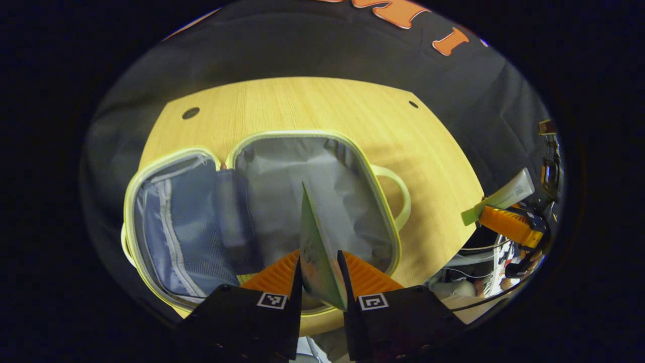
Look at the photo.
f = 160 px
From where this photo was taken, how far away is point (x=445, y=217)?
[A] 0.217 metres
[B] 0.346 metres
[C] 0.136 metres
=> B
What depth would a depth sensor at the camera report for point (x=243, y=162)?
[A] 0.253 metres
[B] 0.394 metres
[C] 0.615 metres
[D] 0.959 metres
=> A
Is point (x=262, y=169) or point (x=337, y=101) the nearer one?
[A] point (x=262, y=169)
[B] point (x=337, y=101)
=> A
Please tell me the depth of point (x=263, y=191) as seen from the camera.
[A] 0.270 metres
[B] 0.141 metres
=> A
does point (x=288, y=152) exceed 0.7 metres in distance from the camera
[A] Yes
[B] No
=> B
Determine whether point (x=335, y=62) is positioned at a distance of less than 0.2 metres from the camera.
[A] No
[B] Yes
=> A
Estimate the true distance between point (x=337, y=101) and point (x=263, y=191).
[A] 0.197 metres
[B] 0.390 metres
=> B
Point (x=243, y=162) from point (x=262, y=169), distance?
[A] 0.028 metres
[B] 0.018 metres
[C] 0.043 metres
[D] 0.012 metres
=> C
